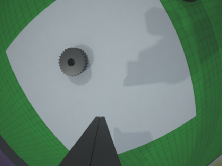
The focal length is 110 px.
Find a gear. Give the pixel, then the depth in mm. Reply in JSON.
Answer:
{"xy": [69, 62], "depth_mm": 146}

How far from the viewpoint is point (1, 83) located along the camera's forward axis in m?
0.172

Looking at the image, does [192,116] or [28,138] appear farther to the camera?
[28,138]

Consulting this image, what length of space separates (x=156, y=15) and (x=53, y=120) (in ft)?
0.881

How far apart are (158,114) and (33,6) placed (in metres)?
0.314

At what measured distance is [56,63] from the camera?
161 mm

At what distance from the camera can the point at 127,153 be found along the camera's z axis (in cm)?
21.6

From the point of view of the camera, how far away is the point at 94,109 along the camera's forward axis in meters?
0.182

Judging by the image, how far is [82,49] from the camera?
155 millimetres

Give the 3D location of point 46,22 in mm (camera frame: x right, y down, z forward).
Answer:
(-109, -102, 141)

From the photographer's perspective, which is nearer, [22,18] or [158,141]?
[22,18]

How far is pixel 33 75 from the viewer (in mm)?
166

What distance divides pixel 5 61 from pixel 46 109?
0.150m

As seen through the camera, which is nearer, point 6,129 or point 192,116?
point 192,116

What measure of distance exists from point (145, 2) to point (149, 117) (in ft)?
0.655

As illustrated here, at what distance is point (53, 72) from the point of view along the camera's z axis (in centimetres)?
16.5

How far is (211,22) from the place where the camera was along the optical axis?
0.132 m

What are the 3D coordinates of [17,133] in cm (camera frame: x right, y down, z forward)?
(-27.8, 15.2, 21.5)
